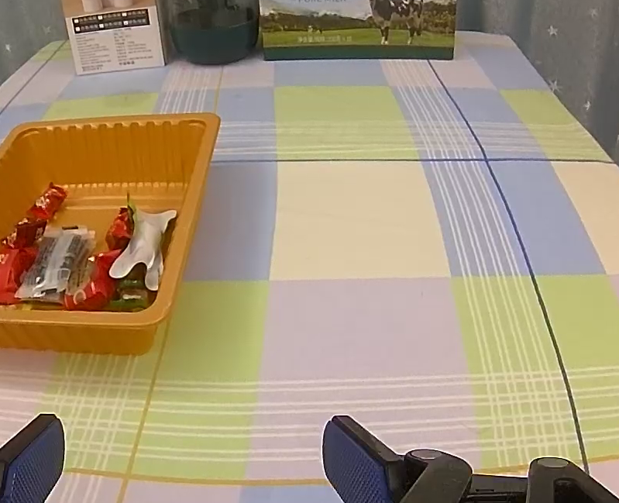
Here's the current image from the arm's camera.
Input: How far away does the desk near (351, 232) sit from the point where this was shot in inches?
Output: 19.8 in
Input: Which is farther away in this picture, the surface at (52, 152) or the surface at (281, 334)?
Output: the surface at (52, 152)
Input: the camera and the orange tray near (53, 329) less than 30 in apart?
Output: yes
Input: What's the z-distance of the surface at (365, 342) from the camera in inches?
Output: 16.1 in
Input: Depth of the surface at (534, 349) from the viewer in inches?
Output: 15.9 in
